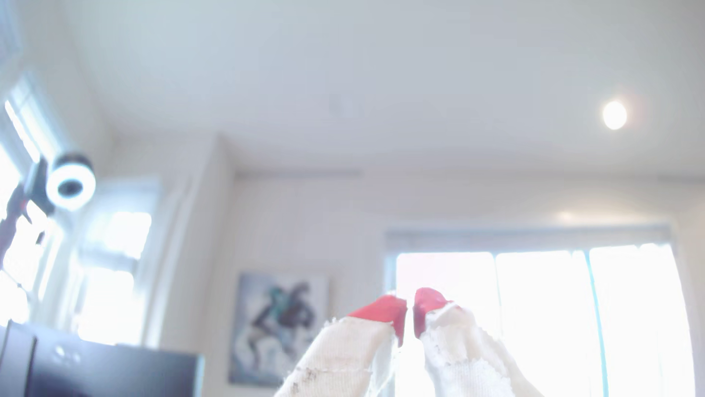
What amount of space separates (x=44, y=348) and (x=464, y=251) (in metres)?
0.940

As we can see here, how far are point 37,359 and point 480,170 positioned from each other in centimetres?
113.4

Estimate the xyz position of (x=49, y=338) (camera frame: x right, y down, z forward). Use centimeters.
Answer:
(-49.2, 20.2, 48.7)

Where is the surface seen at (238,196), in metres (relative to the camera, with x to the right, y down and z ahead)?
(-0.353, -0.030, 1.177)

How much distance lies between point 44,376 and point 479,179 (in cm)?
112.1

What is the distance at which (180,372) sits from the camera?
1.551 feet

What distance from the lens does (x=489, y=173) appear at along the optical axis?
46.68 inches

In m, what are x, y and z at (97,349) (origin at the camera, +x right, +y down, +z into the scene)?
(-0.376, 0.195, 0.485)

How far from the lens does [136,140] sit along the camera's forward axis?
1.129 m

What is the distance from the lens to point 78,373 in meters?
0.457

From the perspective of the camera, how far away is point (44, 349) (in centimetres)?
47.4

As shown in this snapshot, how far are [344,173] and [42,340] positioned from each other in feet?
2.956

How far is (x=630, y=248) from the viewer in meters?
1.059

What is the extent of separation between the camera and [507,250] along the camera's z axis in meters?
1.058

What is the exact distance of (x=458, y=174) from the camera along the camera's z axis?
119.3 cm

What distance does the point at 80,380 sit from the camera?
17.79 inches
